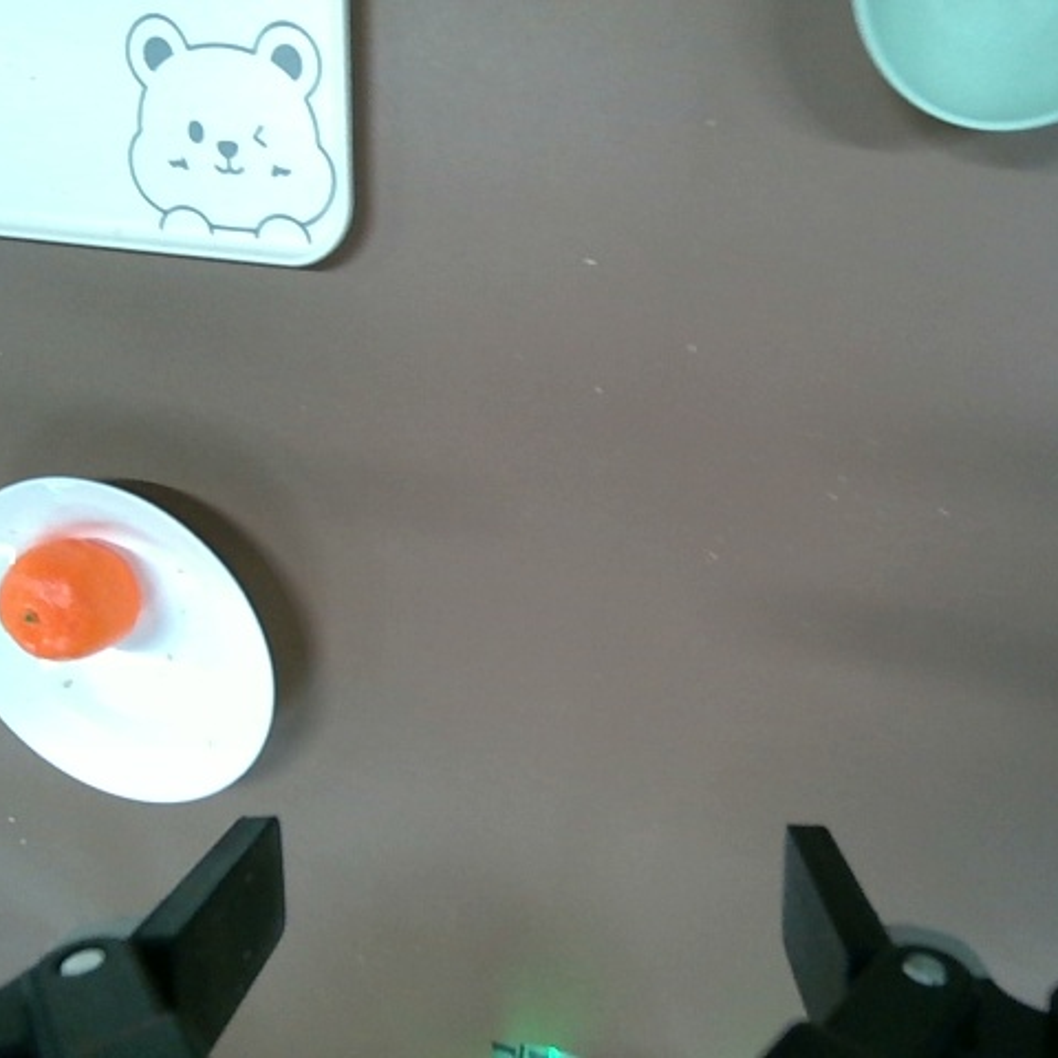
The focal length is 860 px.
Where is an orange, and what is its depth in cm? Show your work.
Position in the image: (69, 596)
Opposite edges: (41, 543), (95, 651)
Span in the image = √((95 − 41)² + (651 − 543)²) = 121 px
Real span ≈ 7.1 cm
Depth = focal length × real span ÷ span in the image = 860 × 7.1 ÷ 121 = 50.5 cm
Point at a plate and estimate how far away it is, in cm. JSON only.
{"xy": [157, 717], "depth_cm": 56.8}
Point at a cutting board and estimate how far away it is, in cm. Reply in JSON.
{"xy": [162, 126], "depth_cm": 43.2}
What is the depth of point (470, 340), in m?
0.447
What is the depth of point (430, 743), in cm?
54.6
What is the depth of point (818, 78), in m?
0.375
